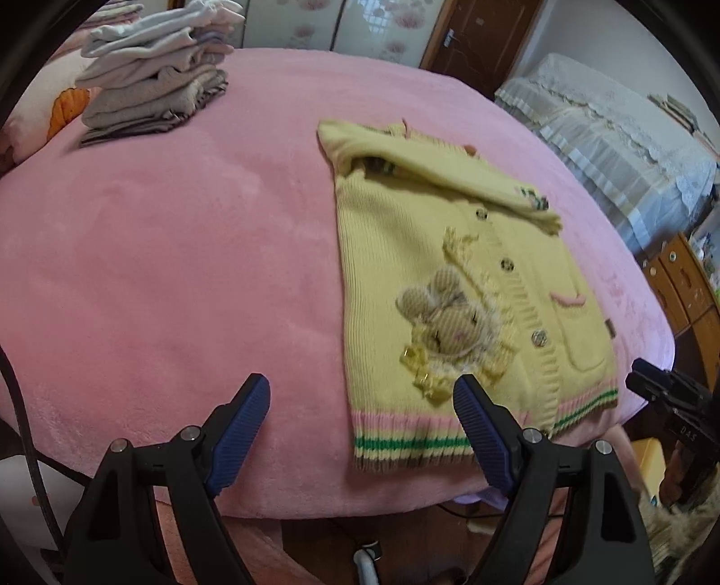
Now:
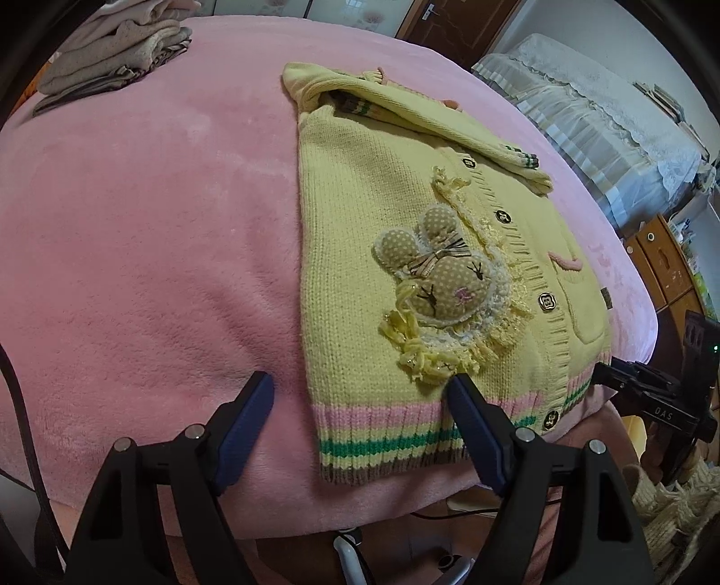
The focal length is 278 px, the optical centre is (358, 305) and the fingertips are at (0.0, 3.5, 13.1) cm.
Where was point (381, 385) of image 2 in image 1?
[401, 398]
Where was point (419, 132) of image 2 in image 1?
[438, 187]
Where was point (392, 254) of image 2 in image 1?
[409, 306]
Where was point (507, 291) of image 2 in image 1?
[498, 332]
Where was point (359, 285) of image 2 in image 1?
[386, 328]
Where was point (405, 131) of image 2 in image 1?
[425, 187]
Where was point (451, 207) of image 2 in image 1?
[456, 266]
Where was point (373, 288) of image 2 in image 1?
[396, 330]
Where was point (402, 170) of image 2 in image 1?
[419, 234]
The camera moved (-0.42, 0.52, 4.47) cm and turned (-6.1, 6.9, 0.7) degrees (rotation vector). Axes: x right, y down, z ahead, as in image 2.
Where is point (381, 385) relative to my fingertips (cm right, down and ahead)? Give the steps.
In image 1: (401, 398)
Lens distortion: too large to triangulate
Depth: about 9.6 cm
Right of the camera = (x - centre x) * depth / focal length = (381 - 358) * 9.6 / 278 = 0.8 cm
Down from the camera = (y - centre y) * depth / focal length = (385 - 305) * 9.6 / 278 = 2.8 cm
Offset = (right, down, depth) - fingertips = (0.8, 2.8, 9.6) - (0.0, 3.5, 13.1) = (0.8, -0.7, -3.5) cm
Between the fingers? maybe
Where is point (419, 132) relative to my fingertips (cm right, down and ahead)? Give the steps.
In image 1: (438, 187)
Lens distortion: too large to triangulate
Depth: about 20.7 cm
Right of the camera: about 5.4 cm
Down from the camera: about -15.3 cm
Offset = (right, down, depth) - fingertips = (5.4, -15.3, 20.7) - (0.0, 3.5, 13.1) = (5.4, -18.8, 7.6) cm
Between the fingers? no
